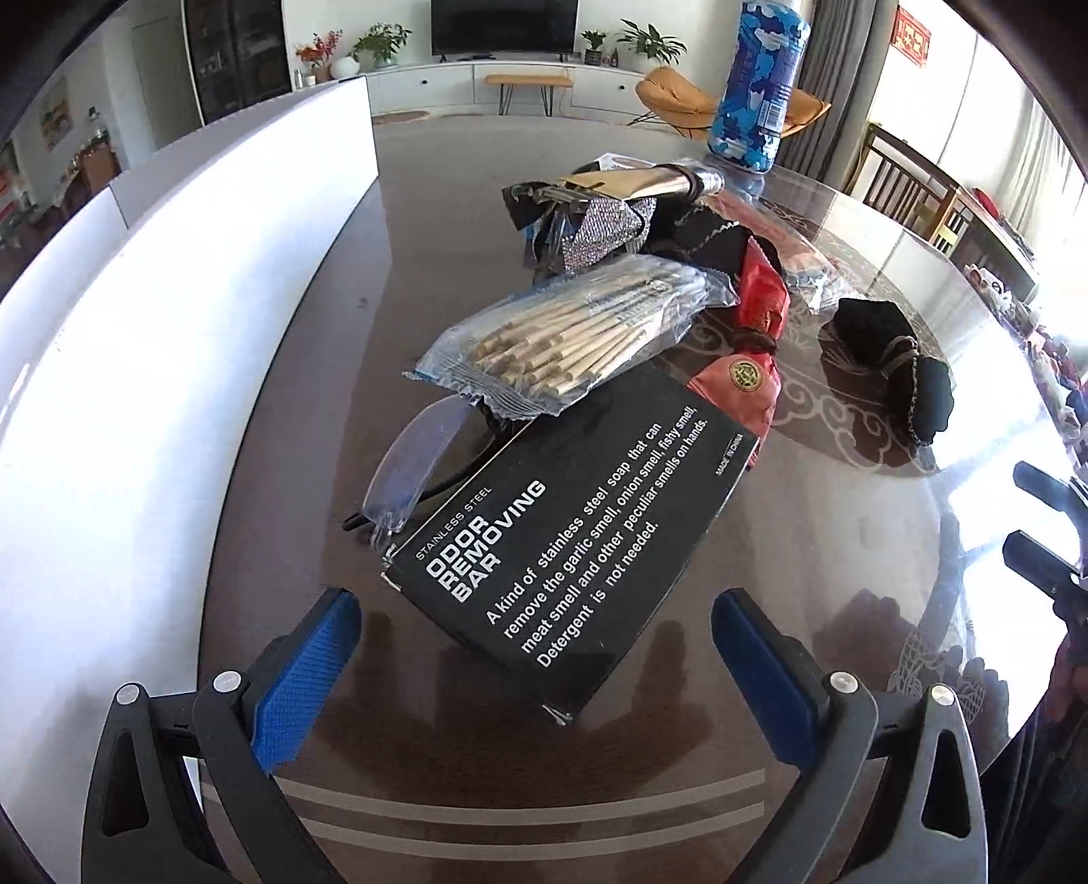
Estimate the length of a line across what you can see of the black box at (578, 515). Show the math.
True size: about 5.7 cm
Endpoints: (498, 453), (670, 588)
Size in the image = sqrt((670 - 498)^2 + (588 - 453)^2) = 219 px
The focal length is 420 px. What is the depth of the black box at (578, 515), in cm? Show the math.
Depth = focal length * true size / size in the image = 420 * 5.7 / 219 = 10.9 cm
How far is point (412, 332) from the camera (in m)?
0.18
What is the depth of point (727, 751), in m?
0.11
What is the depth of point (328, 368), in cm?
17.3
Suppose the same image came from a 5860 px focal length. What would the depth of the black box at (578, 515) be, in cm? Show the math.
Depth = focal length * true size / size in the image = 5860 * 5.7 / 219 = 152.5 cm
